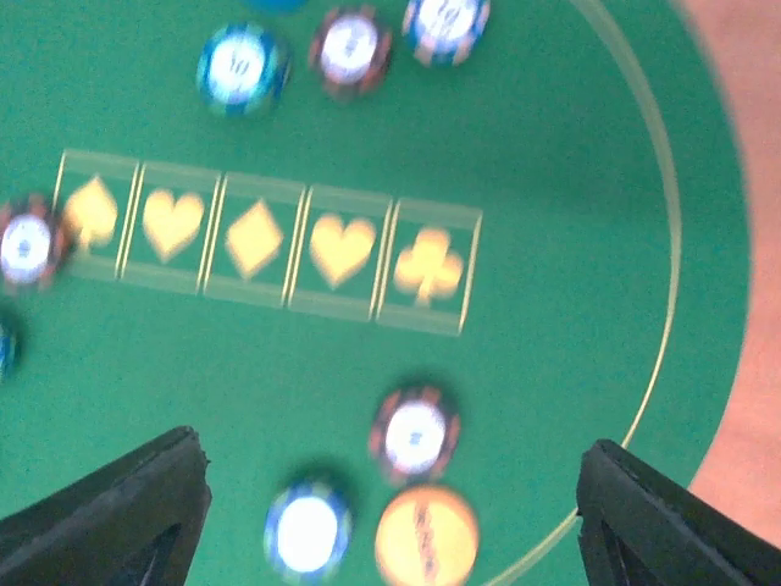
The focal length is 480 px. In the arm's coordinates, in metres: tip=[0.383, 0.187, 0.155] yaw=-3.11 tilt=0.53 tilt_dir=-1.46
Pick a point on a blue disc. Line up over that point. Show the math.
Blue disc: pixel (308, 531)
Going straight down, the gripper lands at: (412, 383)
Gap right in the picture ≈ -0.047 m
Gap up in the picture ≈ -0.066 m
Picture right, in the arm's axes = (cos(yaw), sin(yaw)) = (cos(-3.11), sin(-3.11)) = (-1.000, -0.032)
Picture up, in the arm's axes = (-sin(yaw), cos(yaw)) = (0.032, -1.000)
Move = gap right × picture right + gap up × picture up = -0.047 × (-1.000, -0.032) + (-0.066) × (0.032, -1.000) = (0.045, 0.068) m
Target = tip + move = (0.383, 0.187) + (0.045, 0.068) = (0.428, 0.255) m
Length of the move = √(0.045² + 0.068²) = 0.082 m
Already lined up (within 0.02 m)? 0.082 ≥ 0.02, so no
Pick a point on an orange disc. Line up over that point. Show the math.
Orange disc: pixel (427, 540)
Going straight down, the gripper lands at: (412, 383)
Gap right in the picture ≈ 0.007 m
Gap up in the picture ≈ -0.074 m
Picture right, in the arm's axes = (cos(yaw), sin(yaw)) = (cos(-3.11), sin(-3.11)) = (-1.000, -0.032)
Picture up, in the arm's axes = (-sin(yaw), cos(yaw)) = (0.032, -1.000)
Move = gap right × picture right + gap up × picture up = 0.007 × (-1.000, -0.032) + (-0.074) × (0.032, -1.000) = (-0.009, 0.074) m
Target = tip + move = (0.383, 0.187) + (-0.009, 0.074) = (0.374, 0.261) m
Length of the move = √((-0.009)² + 0.074²) = 0.075 m
Already lined up (within 0.02 m)? 0.075 ≥ 0.02, so no
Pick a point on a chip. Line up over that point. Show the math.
Chip: pixel (443, 29)
Going straight down, the gripper lands at: (412, 383)
Gap right in the picture ≈ 0.015 m
Gap up in the picture ≈ 0.173 m
Picture right, in the arm's axes = (cos(yaw), sin(yaw)) = (cos(-3.11), sin(-3.11)) = (-1.000, -0.032)
Picture up, in the arm's axes = (-sin(yaw), cos(yaw)) = (0.032, -1.000)
Move = gap right × picture right + gap up × picture up = 0.015 × (-1.000, -0.032) + 0.173 × (0.032, -1.000) = (-0.009, -0.173) m
Target = tip + move = (0.383, 0.187) + (-0.009, -0.173) = (0.374, 0.014) m
Length of the move = √((-0.009)² + (-0.173)²) = 0.173 m
Already lined up (within 0.02 m)? 0.173 ≥ 0.02, so no
